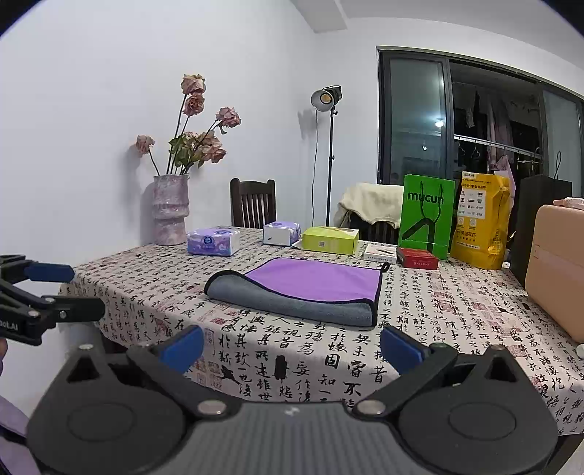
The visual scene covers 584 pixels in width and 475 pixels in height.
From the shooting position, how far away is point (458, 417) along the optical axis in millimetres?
45

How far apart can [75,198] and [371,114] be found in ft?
7.243

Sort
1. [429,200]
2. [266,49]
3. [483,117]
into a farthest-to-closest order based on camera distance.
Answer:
[483,117], [266,49], [429,200]

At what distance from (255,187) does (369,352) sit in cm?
131.3

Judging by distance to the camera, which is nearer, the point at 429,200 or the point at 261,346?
the point at 261,346

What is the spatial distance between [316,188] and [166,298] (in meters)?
1.844

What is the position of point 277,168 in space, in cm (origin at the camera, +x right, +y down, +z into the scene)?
(-10.4, -63.1, 172.7)

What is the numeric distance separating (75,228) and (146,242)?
0.975 ft

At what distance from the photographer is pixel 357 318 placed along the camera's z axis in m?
0.387

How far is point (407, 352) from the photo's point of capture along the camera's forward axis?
99mm

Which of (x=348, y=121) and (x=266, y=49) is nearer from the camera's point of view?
(x=266, y=49)

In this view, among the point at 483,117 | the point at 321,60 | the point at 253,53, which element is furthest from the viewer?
the point at 483,117

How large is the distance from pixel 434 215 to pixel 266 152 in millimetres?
1132

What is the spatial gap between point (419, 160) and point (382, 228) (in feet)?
3.155

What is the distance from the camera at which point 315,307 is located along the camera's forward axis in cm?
41.7

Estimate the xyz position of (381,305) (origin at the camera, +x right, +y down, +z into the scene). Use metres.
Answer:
(0.159, 0.076, 0.471)

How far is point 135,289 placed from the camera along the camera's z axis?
48.2cm

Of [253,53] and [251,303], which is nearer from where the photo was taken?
[251,303]

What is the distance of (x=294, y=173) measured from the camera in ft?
6.447

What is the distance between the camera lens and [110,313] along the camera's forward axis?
1.600ft

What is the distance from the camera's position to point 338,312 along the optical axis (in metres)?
0.400

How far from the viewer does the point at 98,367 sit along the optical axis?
6.2 centimetres

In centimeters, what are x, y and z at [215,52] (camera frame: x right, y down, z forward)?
(-36.8, -99.3, 95.2)
